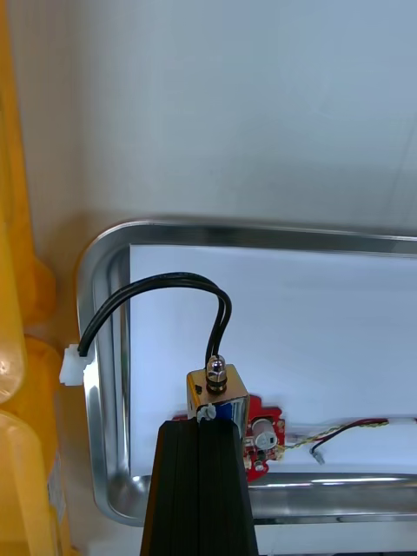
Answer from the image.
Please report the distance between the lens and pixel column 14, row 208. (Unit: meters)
0.141 m

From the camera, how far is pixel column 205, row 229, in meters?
0.172 m

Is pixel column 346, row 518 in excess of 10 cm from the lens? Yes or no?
yes

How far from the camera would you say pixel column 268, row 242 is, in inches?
7.0 in

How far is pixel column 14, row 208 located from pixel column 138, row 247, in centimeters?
7.5 cm

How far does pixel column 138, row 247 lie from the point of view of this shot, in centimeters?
20.2 cm

